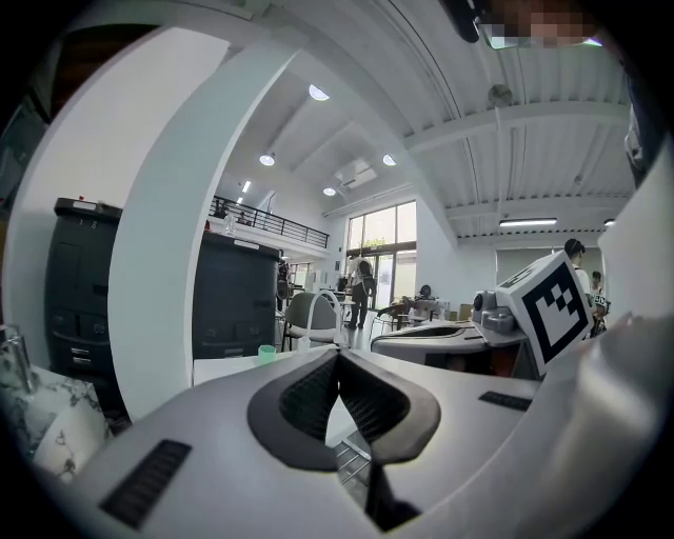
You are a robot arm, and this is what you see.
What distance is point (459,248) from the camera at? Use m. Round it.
Approximately 3.8 metres.
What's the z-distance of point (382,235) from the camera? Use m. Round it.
The depth is 5.8 metres.
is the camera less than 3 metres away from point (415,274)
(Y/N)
N.
